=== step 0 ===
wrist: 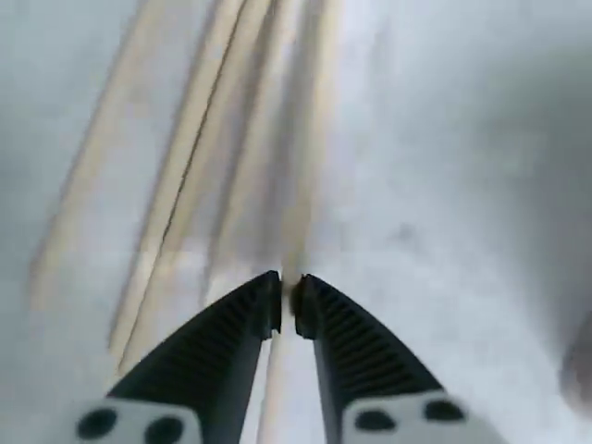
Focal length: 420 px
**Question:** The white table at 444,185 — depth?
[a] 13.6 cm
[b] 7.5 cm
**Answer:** [a] 13.6 cm

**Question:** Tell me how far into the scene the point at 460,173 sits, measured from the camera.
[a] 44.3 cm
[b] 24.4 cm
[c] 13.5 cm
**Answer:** [c] 13.5 cm

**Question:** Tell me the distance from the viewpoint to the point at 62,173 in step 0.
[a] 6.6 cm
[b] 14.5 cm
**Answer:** [b] 14.5 cm

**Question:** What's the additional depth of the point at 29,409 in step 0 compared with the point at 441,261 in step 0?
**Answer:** 3.5 cm.

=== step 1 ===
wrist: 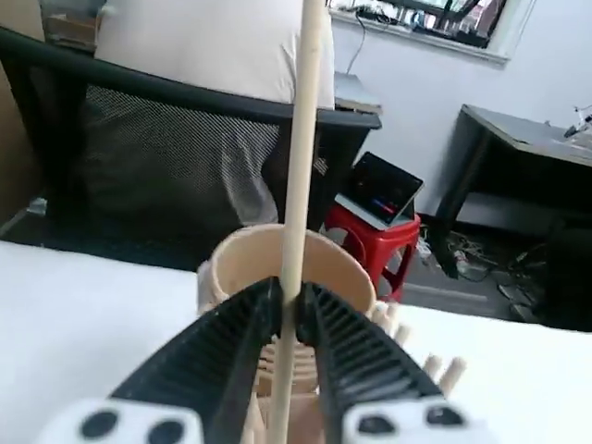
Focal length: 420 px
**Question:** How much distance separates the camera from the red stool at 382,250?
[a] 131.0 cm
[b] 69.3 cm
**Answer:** [a] 131.0 cm

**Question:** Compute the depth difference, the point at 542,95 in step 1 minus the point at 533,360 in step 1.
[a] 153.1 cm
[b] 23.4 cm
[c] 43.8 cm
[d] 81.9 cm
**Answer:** [a] 153.1 cm

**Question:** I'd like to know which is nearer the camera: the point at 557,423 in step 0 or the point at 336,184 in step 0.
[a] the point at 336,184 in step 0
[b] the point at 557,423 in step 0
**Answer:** [a] the point at 336,184 in step 0

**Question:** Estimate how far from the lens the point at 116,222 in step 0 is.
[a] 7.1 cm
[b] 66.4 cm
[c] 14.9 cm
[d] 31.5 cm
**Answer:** [c] 14.9 cm

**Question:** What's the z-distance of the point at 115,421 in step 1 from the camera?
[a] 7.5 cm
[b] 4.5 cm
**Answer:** [a] 7.5 cm

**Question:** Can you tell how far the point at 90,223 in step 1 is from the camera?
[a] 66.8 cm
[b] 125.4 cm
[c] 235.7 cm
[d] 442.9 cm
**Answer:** [a] 66.8 cm

